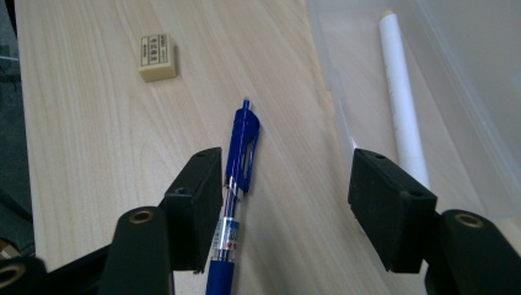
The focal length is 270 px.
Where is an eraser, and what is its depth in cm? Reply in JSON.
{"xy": [157, 57], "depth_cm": 18.0}
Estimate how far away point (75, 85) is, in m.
0.19
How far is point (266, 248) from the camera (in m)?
0.14
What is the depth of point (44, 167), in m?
0.16
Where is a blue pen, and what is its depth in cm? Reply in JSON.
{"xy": [246, 124], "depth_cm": 15.8}
